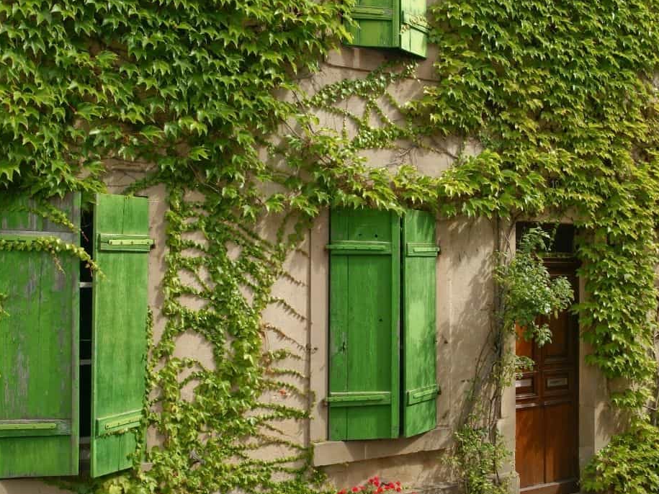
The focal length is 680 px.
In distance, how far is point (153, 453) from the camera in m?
4.90

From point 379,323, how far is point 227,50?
2.50 metres

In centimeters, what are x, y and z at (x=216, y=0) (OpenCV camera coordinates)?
(-84, -182, 500)

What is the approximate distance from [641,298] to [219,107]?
492 centimetres

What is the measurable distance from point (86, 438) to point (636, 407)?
216 inches

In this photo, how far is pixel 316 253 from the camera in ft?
18.3

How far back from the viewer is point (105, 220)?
462cm

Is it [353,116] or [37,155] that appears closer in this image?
[37,155]

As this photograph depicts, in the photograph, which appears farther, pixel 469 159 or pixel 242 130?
pixel 469 159

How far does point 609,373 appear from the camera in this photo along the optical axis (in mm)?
7021

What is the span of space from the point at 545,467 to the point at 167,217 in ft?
15.3

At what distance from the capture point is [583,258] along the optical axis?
278 inches

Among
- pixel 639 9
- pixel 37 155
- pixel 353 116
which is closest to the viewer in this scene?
pixel 37 155

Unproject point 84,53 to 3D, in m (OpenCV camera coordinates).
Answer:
(-1.70, -1.34, 4.69)

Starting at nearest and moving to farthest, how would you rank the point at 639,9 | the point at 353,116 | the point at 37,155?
the point at 37,155
the point at 353,116
the point at 639,9

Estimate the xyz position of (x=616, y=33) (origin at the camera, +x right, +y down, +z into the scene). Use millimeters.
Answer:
(3019, -2243, 7142)

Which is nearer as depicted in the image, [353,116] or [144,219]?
[144,219]

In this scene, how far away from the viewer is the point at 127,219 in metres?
4.77

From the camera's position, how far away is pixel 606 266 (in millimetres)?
6996

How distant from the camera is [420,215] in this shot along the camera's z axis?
591 cm

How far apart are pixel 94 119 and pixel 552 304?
4.17 metres

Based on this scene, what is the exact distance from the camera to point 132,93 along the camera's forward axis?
4882mm

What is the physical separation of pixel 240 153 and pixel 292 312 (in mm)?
1330
